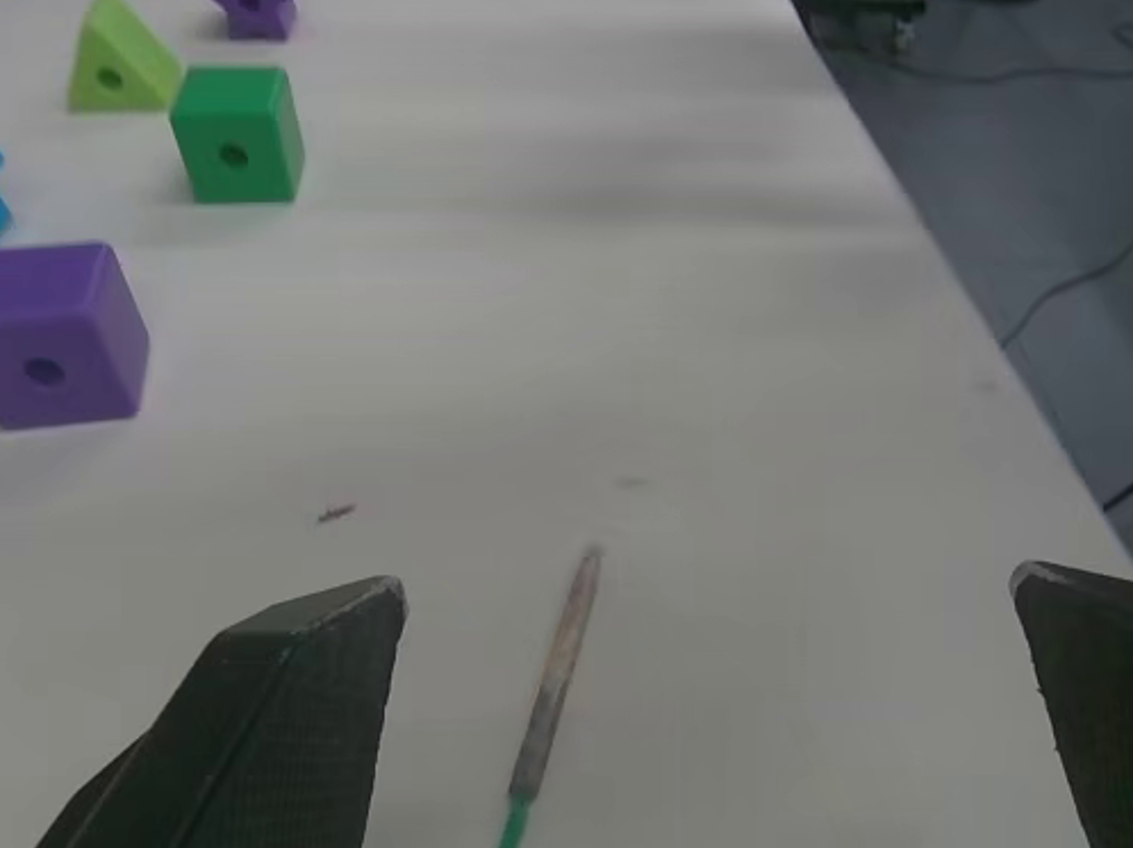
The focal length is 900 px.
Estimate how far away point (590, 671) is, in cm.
16.0
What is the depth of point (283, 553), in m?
0.175
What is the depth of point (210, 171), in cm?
25.4
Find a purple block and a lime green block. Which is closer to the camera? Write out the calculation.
Purple block: at (46, 333), depth ≈ 18.1 cm
Lime green block: at (126, 71), depth ≈ 28.9 cm
Depths: 18.1 < 28.9
Closer: purple block
